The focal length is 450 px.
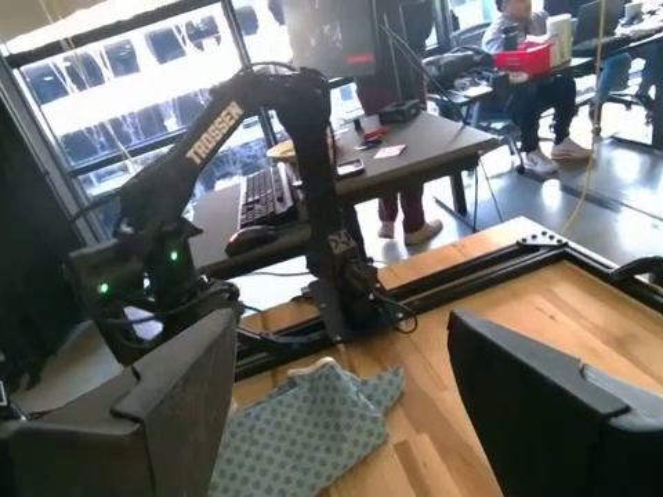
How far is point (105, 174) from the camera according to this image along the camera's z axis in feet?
11.302

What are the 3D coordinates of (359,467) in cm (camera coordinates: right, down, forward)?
(3.3, 26.0, 53.1)

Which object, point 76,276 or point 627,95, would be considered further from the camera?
point 627,95

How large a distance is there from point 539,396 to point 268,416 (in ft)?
1.744

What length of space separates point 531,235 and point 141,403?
0.896 m

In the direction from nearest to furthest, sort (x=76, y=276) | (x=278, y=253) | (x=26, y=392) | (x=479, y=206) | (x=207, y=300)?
(x=76, y=276) → (x=207, y=300) → (x=278, y=253) → (x=26, y=392) → (x=479, y=206)

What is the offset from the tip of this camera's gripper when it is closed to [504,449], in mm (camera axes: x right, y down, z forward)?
(28, 18, -26)

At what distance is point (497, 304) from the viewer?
0.736m

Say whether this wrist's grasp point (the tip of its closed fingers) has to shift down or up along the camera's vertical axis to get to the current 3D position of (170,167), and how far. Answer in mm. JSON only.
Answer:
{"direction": "up", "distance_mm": 110}

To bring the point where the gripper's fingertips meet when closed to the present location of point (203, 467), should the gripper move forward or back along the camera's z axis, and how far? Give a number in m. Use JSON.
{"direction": "back", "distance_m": 0.029}

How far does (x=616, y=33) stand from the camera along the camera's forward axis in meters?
2.730

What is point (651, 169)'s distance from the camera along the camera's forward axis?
2.937m

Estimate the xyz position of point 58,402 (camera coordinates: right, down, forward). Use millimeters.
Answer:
(-1457, 823, 2288)

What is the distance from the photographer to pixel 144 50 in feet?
10.512

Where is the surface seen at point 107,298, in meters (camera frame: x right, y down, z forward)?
(-0.245, 0.055, 0.472)

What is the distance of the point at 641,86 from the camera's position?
320.8 cm

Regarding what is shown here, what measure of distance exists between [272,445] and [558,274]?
1.779ft

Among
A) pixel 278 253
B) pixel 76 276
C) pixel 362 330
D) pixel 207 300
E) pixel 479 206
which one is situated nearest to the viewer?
pixel 76 276

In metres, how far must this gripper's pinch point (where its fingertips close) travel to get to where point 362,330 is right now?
0.639

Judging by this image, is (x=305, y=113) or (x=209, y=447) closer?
(x=209, y=447)

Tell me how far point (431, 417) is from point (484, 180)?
10.345 ft

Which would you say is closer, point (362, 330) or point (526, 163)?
point (362, 330)

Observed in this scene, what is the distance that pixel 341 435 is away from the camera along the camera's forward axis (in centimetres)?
53.0

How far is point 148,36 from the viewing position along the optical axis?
3.174 m

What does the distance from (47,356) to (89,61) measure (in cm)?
212.7

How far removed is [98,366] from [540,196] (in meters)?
2.940

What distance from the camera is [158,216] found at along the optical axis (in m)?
0.481
